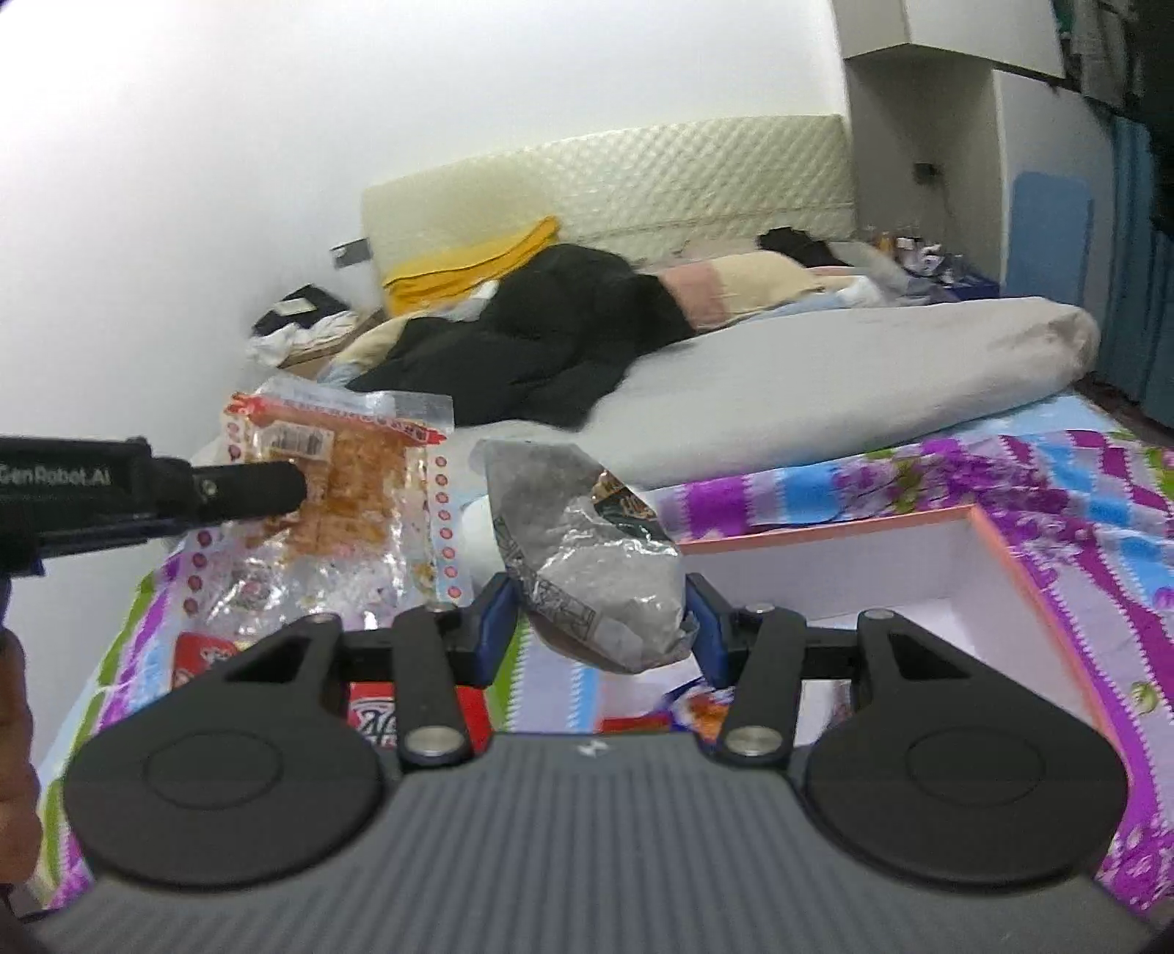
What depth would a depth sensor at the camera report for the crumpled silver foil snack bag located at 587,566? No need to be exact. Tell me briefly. About 131 millimetres.
